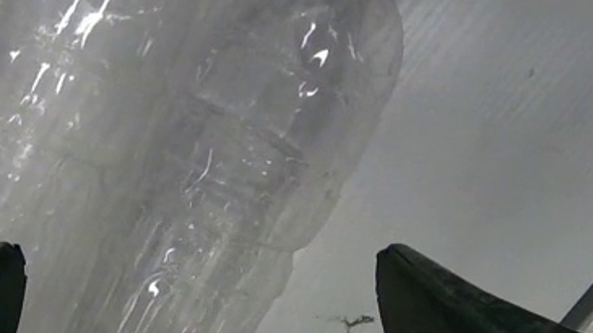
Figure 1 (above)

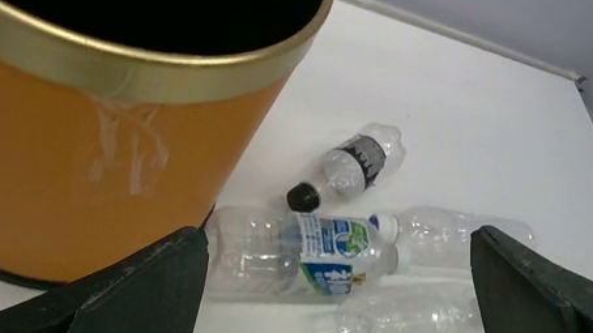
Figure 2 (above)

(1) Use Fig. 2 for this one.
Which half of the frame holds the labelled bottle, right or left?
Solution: right
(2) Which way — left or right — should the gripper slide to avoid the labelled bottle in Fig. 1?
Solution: right
